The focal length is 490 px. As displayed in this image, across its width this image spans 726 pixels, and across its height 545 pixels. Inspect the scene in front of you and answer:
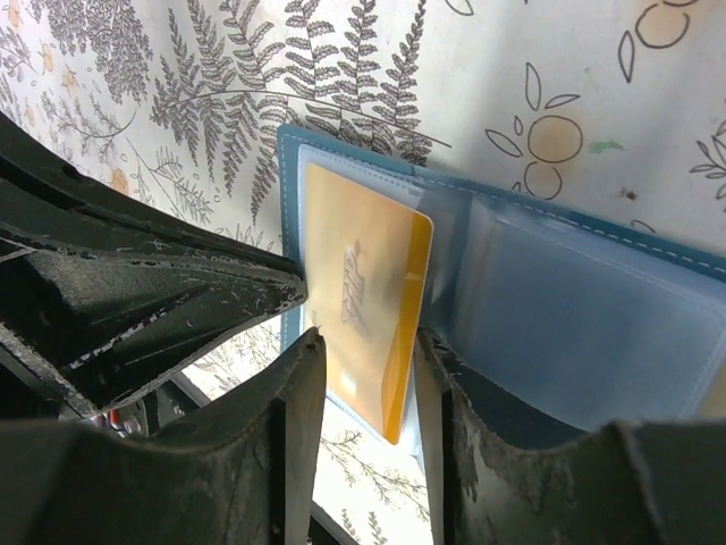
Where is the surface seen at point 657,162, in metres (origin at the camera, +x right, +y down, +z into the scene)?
(0.061, -0.023, 0.100)

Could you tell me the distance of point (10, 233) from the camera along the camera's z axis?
4.73 inches

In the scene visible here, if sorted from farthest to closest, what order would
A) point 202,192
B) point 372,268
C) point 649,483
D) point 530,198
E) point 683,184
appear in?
point 202,192 → point 372,268 → point 530,198 → point 683,184 → point 649,483

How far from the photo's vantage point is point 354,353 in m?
0.169

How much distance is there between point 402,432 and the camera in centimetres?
17.8

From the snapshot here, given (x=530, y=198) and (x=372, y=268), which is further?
(x=372, y=268)

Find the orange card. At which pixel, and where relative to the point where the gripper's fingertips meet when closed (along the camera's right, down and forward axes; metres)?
[362, 294], offset (-0.002, -0.013, 0.007)

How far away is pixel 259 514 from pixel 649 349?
8.8 cm

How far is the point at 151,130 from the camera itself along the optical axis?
0.772ft

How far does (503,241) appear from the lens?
0.403 feet

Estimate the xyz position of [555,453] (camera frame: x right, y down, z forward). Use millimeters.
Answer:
(16, 15, 41)

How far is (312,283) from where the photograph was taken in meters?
0.175

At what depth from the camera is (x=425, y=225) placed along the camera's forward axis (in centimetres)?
13.0

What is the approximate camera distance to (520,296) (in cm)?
12.3

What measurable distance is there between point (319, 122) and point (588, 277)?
0.097 m

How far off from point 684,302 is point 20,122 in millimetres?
425

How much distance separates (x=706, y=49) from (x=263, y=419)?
10.4 cm

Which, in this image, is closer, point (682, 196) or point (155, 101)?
point (682, 196)

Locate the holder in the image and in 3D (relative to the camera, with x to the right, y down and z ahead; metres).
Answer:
(682, 266), at (0.068, -0.001, 0.102)
